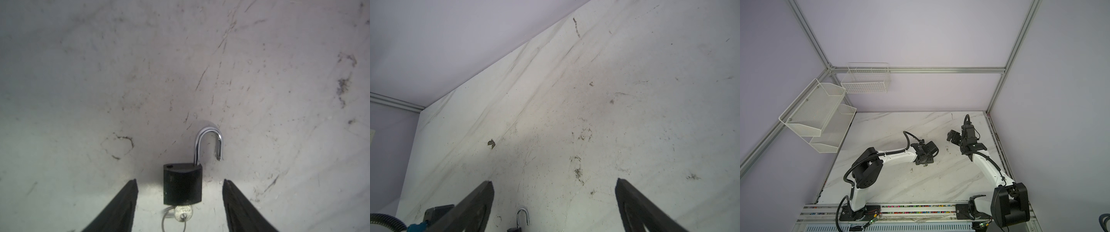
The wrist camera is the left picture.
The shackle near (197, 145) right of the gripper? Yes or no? yes
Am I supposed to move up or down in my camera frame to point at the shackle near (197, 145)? up
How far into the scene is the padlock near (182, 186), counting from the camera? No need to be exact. 10cm
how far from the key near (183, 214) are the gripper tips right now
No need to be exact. 4cm
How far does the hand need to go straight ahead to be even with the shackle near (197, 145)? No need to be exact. 3cm
